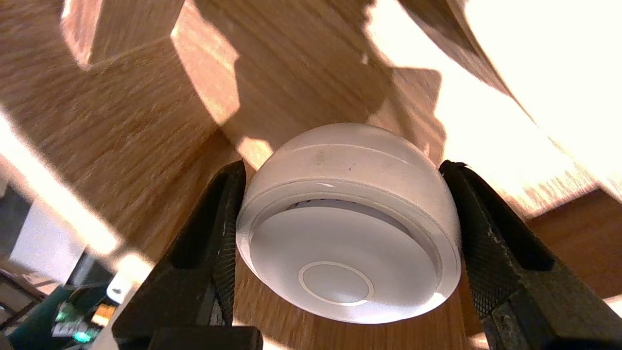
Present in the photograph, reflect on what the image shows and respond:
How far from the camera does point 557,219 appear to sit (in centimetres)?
18.7

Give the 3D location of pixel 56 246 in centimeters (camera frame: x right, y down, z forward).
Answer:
(-23.2, 6.4, 27.9)

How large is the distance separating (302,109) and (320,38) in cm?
4.3

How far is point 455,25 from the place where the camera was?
146mm

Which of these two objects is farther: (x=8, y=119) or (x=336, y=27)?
(x=336, y=27)

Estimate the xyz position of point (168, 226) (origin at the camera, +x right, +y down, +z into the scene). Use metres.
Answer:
(-0.074, 0.026, 0.159)

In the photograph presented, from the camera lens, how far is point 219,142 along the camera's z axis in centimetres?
20.9

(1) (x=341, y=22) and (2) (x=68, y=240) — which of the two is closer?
(1) (x=341, y=22)

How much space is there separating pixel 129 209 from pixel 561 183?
0.235 metres

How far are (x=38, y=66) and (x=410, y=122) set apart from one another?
0.173m

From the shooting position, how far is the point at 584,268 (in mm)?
160

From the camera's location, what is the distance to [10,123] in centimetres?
10.9

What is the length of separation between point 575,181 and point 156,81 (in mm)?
244

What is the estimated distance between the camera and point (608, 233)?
0.162 m

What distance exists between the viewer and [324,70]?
17.6cm

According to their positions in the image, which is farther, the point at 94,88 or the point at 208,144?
the point at 208,144

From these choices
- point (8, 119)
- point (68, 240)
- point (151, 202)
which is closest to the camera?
point (8, 119)

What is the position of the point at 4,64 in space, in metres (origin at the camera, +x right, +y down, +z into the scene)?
(-0.107, -0.039, 0.107)

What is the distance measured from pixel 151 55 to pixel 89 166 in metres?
0.072

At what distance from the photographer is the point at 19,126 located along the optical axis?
11.1 cm

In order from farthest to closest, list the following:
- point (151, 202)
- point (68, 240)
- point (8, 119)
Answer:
point (68, 240), point (151, 202), point (8, 119)

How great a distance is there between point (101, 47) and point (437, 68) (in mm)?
158

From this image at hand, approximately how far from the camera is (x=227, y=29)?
0.570 feet
